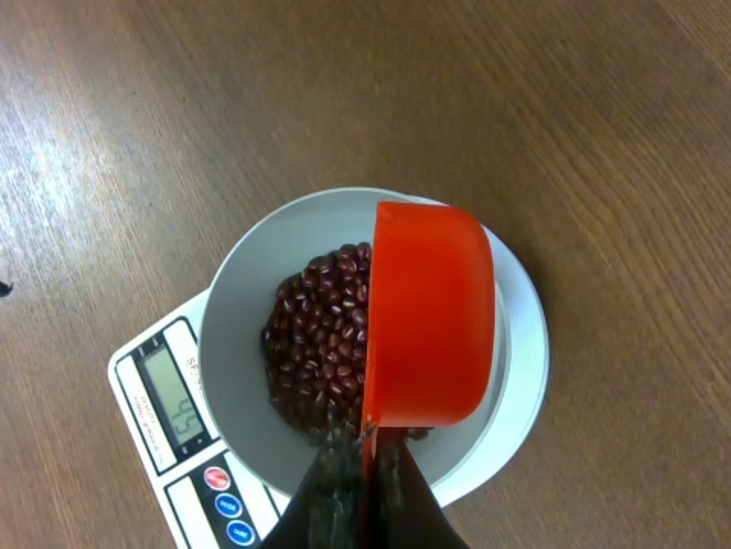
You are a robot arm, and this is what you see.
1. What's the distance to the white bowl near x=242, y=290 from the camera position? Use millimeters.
~215 millimeters.
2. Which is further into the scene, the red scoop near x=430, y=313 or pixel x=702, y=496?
Pixel x=702, y=496.
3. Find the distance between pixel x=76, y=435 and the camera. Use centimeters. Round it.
~29 centimeters.
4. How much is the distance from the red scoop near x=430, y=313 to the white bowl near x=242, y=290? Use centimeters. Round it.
~13 centimeters.
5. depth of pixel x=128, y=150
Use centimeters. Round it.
~32 centimeters.
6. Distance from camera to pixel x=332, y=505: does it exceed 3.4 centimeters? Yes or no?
Yes.
